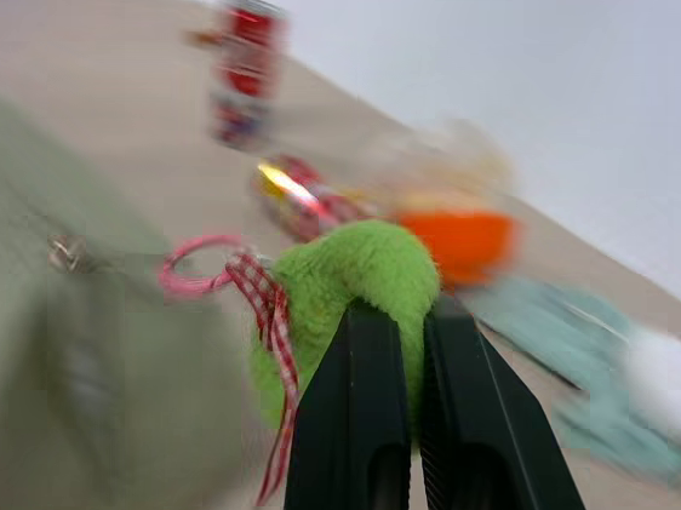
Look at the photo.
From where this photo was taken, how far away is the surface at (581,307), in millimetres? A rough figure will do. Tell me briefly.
About 397 mm from the camera.
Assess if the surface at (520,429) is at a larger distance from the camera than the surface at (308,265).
No
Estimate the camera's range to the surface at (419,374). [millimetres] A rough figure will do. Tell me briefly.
About 75 mm from the camera.
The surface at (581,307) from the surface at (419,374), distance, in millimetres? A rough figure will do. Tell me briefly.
About 374 mm, straight-line.
